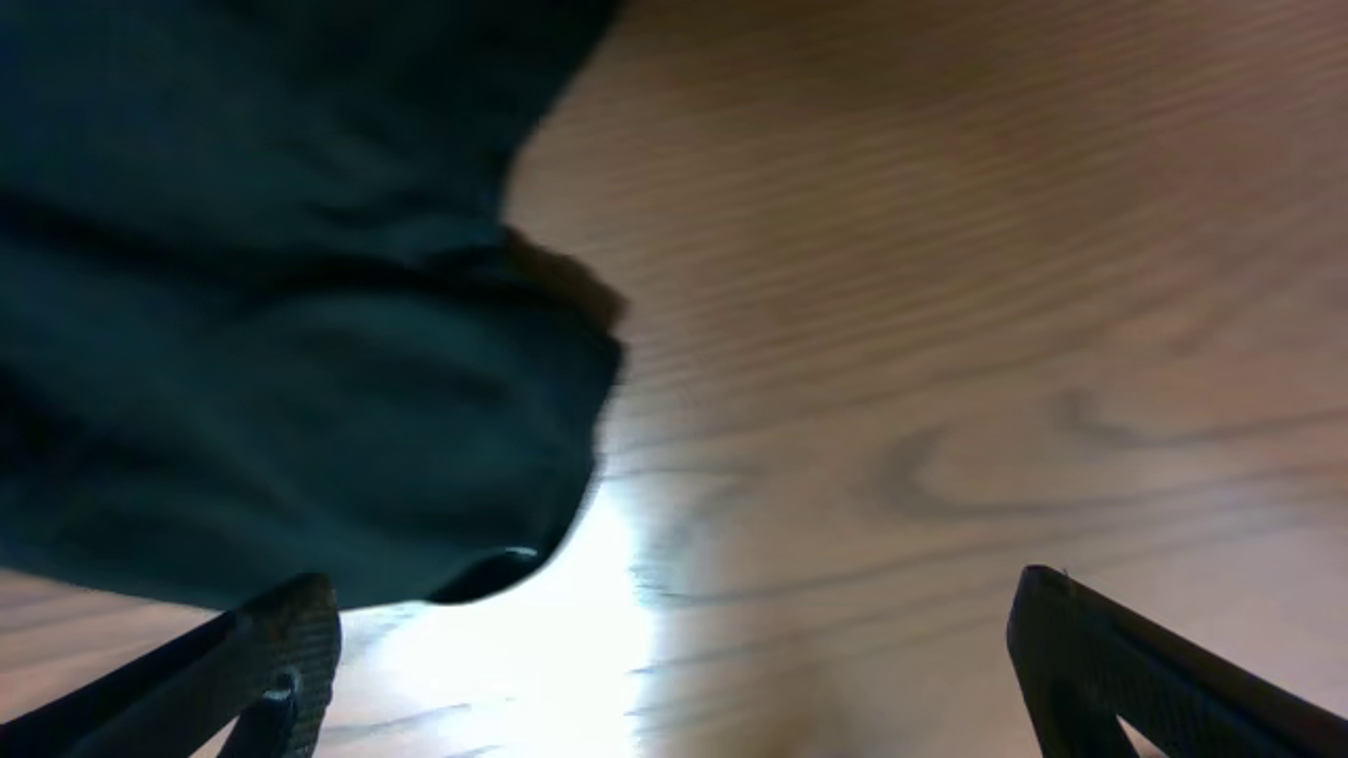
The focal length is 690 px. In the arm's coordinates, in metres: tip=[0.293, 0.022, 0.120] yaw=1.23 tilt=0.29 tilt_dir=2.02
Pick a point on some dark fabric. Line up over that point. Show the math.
Dark fabric: at (302, 388)
Spot straight below the gripper: (589, 402)
Offset right in the image ≈ -0.083 m
Offset up in the image ≈ 0.006 m
Image right, in the arm's axes = (cos(yaw), sin(yaw)) = (cos(1.23), sin(1.23)) = (0.334, 0.942)
Image up, in the arm's axes = (-sin(yaw), cos(yaw)) = (-0.942, 0.334)
Move = offset right × image right + offset up × image up = -0.083 × (0.334, 0.942) + 0.006 × (-0.942, 0.334) = (-0.033, -0.076) m
New position = tip + move = (0.293, 0.022) + (-0.033, -0.076) = (0.260, -0.054) m
Distance to move = √((-0.033)² + (-0.076)²) = 0.083 m
Lined up to begin with (within 0.02 m)? 0.083 ≥ 0.02, so no
